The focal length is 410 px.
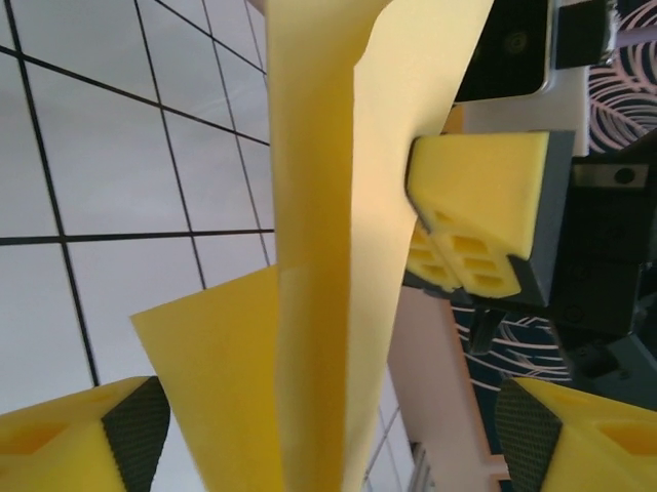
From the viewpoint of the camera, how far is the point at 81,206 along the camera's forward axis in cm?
22.3

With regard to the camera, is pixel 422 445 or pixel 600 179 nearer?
pixel 600 179

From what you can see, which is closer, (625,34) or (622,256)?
(622,256)

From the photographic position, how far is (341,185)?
0.07 m

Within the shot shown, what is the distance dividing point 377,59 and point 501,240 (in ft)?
0.18

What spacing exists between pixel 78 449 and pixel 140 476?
0.080ft

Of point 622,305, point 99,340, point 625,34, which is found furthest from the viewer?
point 625,34

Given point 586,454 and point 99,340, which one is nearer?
point 586,454

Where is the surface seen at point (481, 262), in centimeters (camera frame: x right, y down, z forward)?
(4.6, 0.4, 12.1)

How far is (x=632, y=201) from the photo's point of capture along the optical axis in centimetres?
14.0

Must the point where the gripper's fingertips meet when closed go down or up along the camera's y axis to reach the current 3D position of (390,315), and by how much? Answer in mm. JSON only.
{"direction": "up", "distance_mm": 19}

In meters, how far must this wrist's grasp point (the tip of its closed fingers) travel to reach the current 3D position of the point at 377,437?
0.50

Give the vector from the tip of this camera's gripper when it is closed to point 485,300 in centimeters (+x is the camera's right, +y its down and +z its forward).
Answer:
(5.8, -1.4, 5.8)

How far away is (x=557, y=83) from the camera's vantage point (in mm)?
155

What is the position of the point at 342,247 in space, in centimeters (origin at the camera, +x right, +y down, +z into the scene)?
(0.3, 0.0, 7.5)

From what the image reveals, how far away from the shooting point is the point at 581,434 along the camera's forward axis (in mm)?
65

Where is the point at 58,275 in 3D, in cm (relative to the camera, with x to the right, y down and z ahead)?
(-13.4, 1.3, 20.1)

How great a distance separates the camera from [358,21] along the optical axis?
0.07 m

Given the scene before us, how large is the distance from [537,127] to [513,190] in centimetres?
7.7

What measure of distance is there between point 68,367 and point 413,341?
59.9 centimetres

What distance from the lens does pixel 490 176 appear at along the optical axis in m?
0.10

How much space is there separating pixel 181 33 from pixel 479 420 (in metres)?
0.71

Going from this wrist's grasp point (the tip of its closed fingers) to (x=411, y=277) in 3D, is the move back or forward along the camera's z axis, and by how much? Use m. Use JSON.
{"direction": "forward", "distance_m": 0.060}

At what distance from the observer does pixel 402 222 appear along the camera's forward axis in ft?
0.32

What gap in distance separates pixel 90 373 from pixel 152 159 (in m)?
0.15

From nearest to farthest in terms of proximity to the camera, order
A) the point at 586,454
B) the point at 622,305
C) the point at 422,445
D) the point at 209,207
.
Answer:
the point at 586,454, the point at 622,305, the point at 209,207, the point at 422,445

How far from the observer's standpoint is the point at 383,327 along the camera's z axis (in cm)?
9.0
